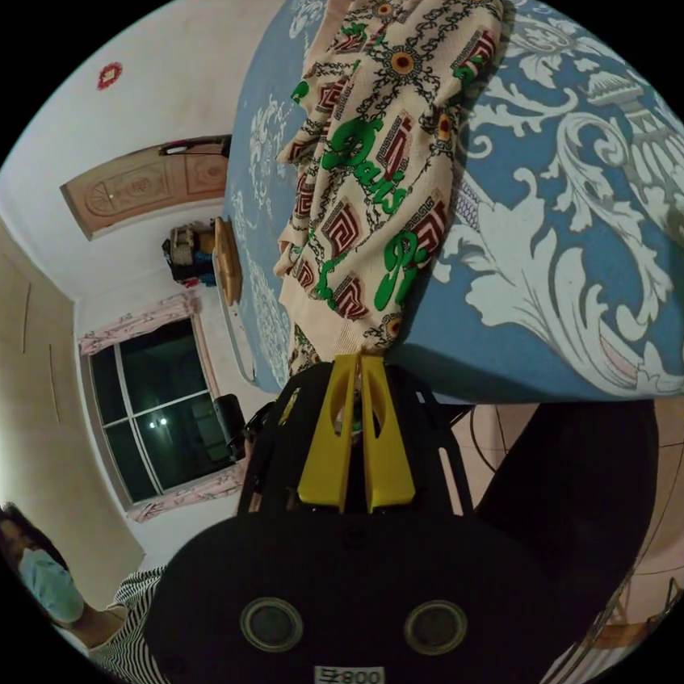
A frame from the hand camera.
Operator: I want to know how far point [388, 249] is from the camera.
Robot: 170 mm.
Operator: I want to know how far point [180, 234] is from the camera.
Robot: 2732 mm.
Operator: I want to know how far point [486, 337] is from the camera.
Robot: 127 mm.
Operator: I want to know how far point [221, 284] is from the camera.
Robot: 1395 mm.
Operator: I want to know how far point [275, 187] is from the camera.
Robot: 422 mm.
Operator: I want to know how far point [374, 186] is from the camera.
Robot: 172 mm.
